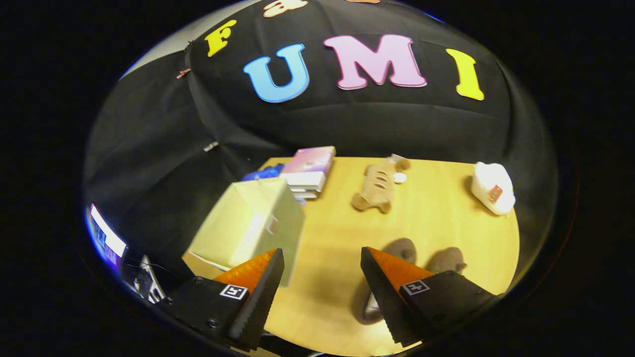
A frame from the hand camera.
How far apart are the pale storage box located at (248,223) and the wooden table located at (447,217) in real space, point to point (inches)?
The 3D distance between the pale storage box located at (248,223) and the wooden table located at (447,217) comes to 24.3 in.
Range to the wooden table located at (447,217) (inches)?
Relative to the camera, the wooden table located at (447,217) sits at a depth of 13.5 in.
Camera-to-pale storage box located at (248,223) range (inches)?
From the viewpoint of this photo, the pale storage box located at (248,223) is 19.6 in away.
